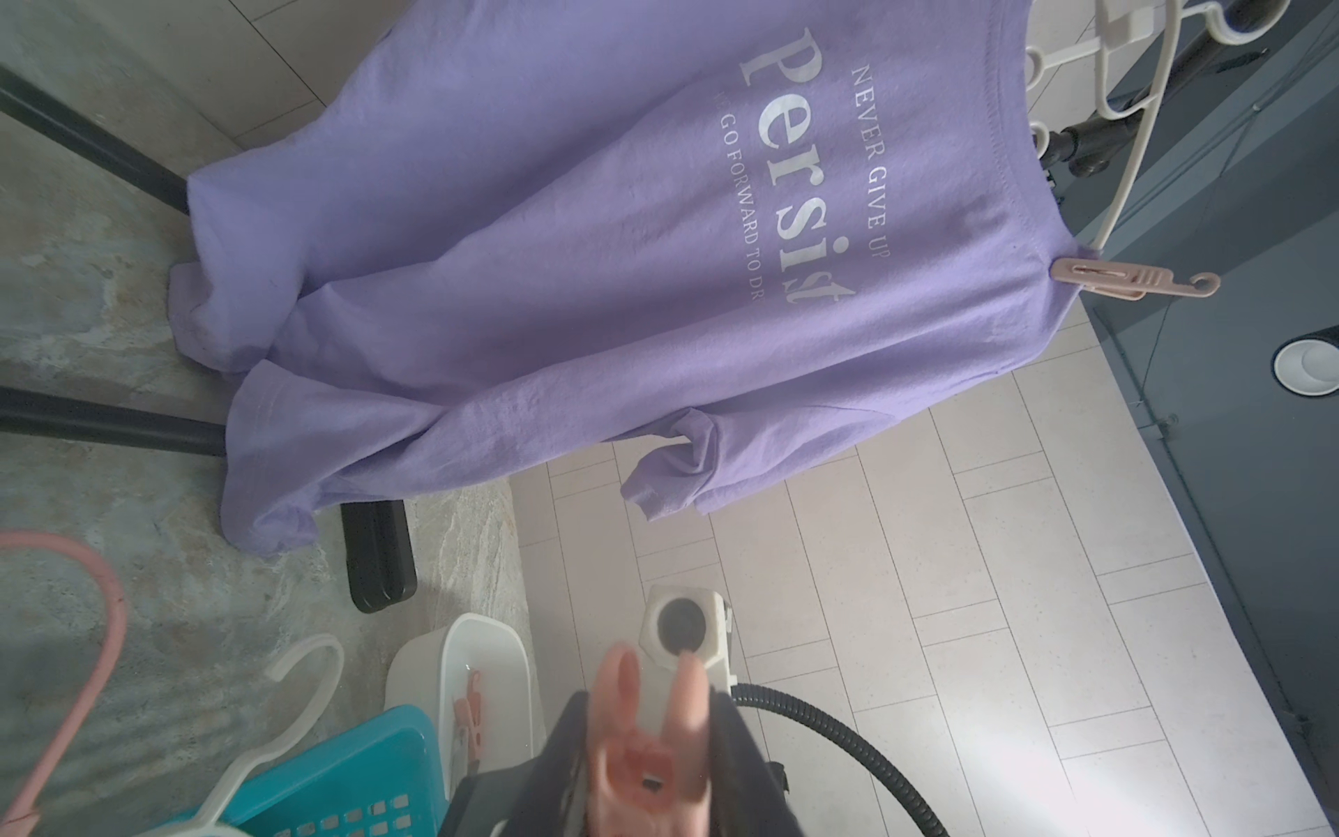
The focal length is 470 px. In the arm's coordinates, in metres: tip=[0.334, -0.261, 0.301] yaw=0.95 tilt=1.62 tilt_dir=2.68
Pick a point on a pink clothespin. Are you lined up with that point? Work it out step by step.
Pink clothespin: pixel (646, 754)
Going straight down, the gripper lands at: (651, 703)
Gap right in the image ~ -0.005 m
Gap up in the image ~ -0.015 m
Image right, in the arm's axes = (cos(yaw), sin(yaw)) = (cos(0.95), sin(0.95)) = (0.582, 0.813)
Image up, in the arm's axes = (-sin(yaw), cos(yaw)) = (-0.813, 0.582)
Move = gap right * image right + gap up * image up = -0.005 * (0.582, 0.813) + (-0.015) * (-0.813, 0.582) = (0.009, -0.013) m
Target = tip + move = (0.334, -0.261) + (0.009, -0.013) = (0.343, -0.274) m
Length of the move = sqrt(0.009**2 + (-0.013)**2) = 0.016 m
Lined up (within 0.02 m)? 0.016 < 0.02, so yes
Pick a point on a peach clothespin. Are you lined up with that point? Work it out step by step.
Peach clothespin: pixel (1130, 281)
Going straight down, the gripper lands at: (651, 703)
Gap right in the image ~ 0.028 m
Gap up in the image ~ 0.253 m
Image right, in the arm's axes = (cos(yaw), sin(yaw)) = (cos(0.95), sin(0.95)) = (0.582, 0.813)
Image up, in the arm's axes = (-sin(yaw), cos(yaw)) = (-0.813, 0.582)
Move = gap right * image right + gap up * image up = 0.028 * (0.582, 0.813) + 0.253 * (-0.813, 0.582) = (-0.189, 0.170) m
Target = tip + move = (0.334, -0.261) + (-0.189, 0.170) = (0.145, -0.091) m
Length of the move = sqrt((-0.189)**2 + 0.170**2) = 0.254 m
Lined up (within 0.02 m)? 0.254 >= 0.02, so no
